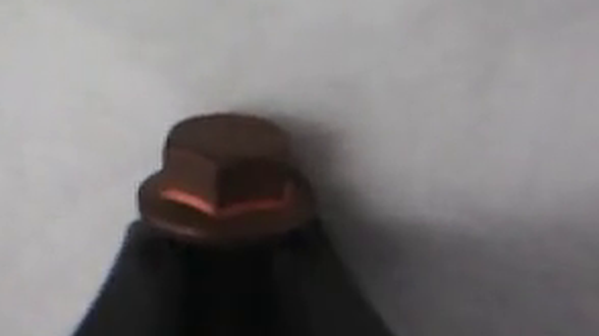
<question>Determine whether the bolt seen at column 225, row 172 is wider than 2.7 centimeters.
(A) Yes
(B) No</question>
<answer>B</answer>
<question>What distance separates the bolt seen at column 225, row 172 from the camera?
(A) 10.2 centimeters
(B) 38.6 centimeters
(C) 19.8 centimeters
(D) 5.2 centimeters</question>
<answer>A</answer>
